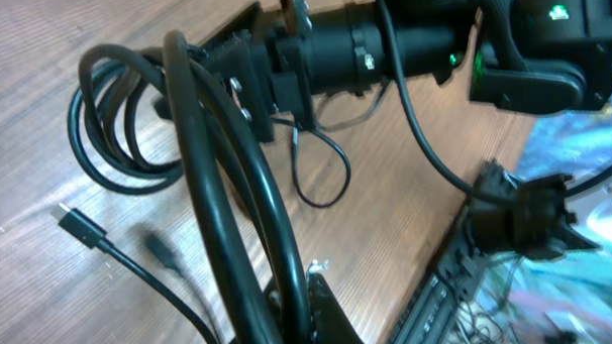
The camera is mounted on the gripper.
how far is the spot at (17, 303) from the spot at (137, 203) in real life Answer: Somewhere around 0.119 metres.
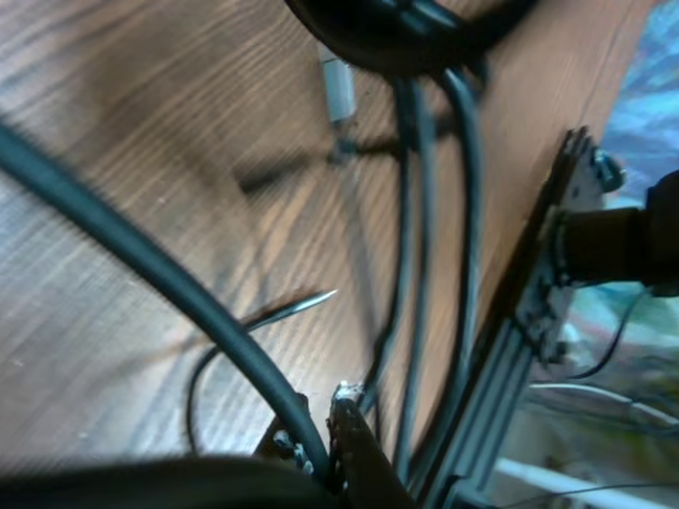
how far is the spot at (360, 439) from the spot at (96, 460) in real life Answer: Somewhere around 0.179 metres.
